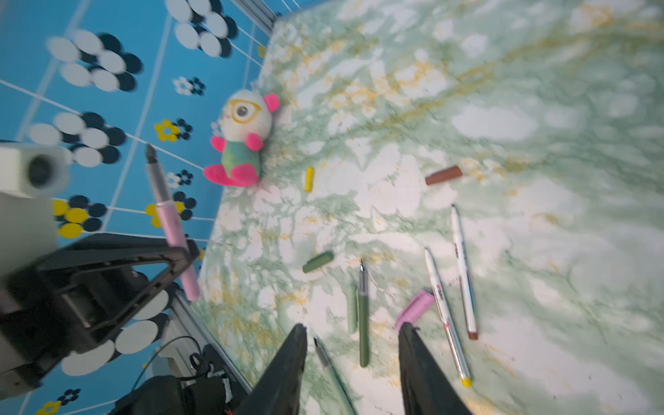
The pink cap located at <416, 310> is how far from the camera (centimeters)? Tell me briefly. The pink cap located at <416, 310> sits about 26.4 centimeters away.
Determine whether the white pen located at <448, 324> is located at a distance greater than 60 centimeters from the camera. No.
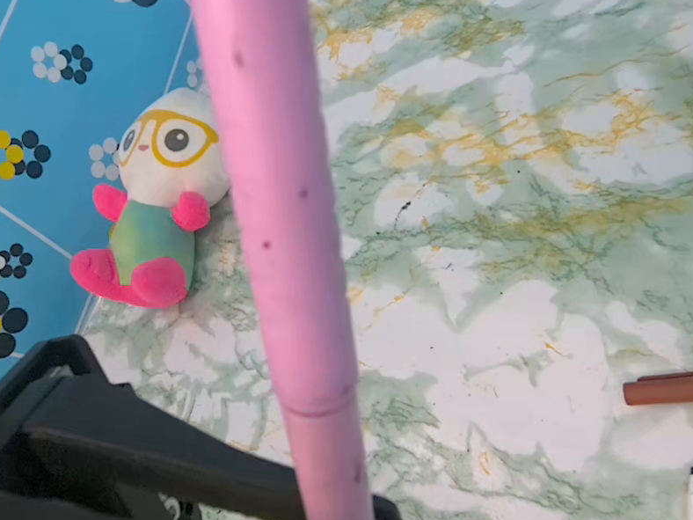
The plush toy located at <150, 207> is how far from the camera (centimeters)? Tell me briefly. The plush toy located at <150, 207> sits about 50.3 centimeters away.
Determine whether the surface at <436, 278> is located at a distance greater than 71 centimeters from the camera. No.
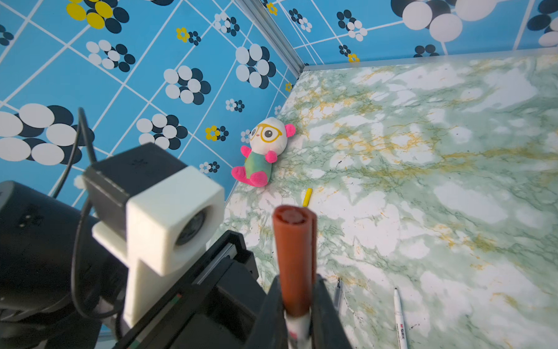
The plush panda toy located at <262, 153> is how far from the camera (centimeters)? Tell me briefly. The plush panda toy located at <262, 153> sits about 56.3 centimeters away.
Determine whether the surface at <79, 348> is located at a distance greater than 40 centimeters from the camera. No.
